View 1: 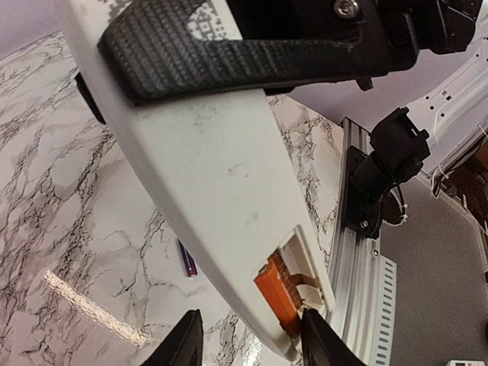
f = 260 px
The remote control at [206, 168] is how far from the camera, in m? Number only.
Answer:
0.055
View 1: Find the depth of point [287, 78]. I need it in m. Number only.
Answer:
0.055
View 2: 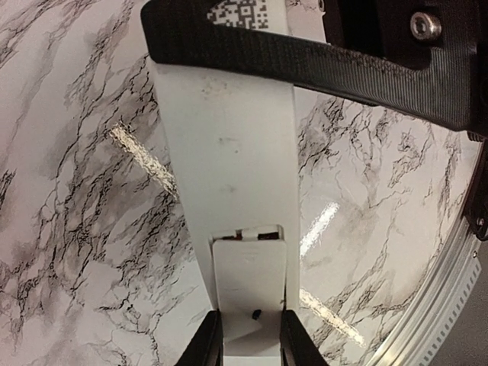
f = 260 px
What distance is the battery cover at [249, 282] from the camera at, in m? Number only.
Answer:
0.085
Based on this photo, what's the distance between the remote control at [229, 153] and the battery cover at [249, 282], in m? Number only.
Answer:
0.045
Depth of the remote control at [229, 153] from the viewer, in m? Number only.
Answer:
0.067
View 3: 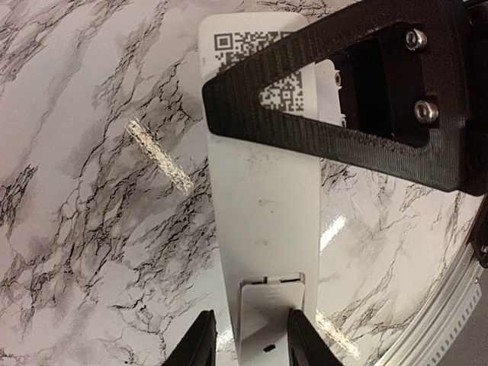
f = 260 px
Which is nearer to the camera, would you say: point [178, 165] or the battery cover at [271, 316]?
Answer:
battery cover at [271, 316]
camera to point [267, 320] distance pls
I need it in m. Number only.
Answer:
0.093
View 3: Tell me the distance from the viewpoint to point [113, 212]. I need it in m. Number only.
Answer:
0.180
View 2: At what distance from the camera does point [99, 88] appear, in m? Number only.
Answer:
0.173
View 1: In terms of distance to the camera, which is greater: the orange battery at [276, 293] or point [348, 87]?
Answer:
point [348, 87]
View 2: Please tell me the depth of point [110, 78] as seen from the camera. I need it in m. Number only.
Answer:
0.175
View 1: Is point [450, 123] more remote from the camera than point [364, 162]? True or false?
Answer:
False
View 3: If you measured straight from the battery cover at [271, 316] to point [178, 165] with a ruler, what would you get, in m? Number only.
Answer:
0.135
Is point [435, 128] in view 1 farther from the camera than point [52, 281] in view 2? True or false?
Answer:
True
